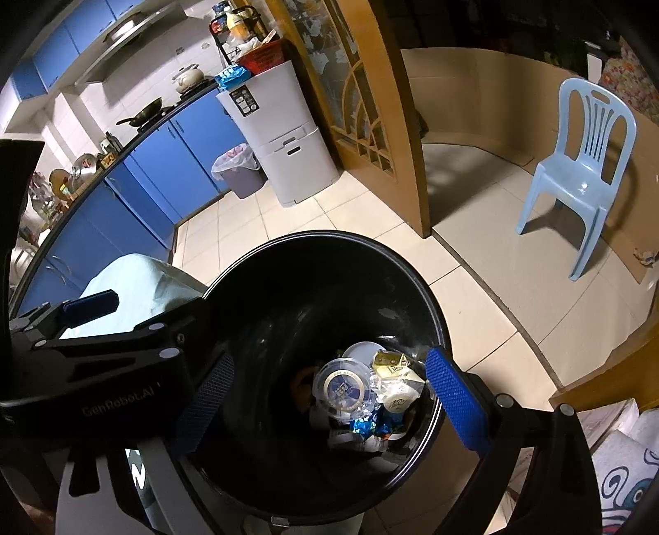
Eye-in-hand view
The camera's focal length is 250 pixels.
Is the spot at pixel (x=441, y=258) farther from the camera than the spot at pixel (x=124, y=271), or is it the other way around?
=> spot at pixel (x=441, y=258)
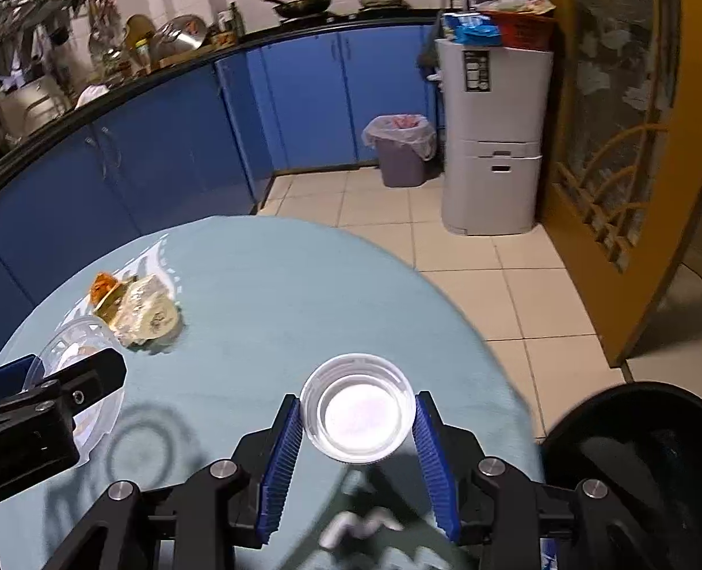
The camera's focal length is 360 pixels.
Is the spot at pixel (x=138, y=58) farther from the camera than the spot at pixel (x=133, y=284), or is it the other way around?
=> spot at pixel (x=138, y=58)
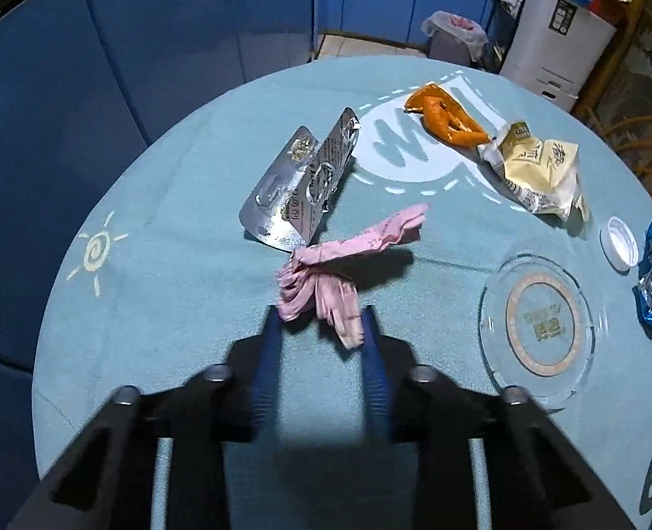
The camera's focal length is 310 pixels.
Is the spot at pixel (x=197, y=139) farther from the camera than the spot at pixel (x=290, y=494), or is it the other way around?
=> spot at pixel (x=197, y=139)
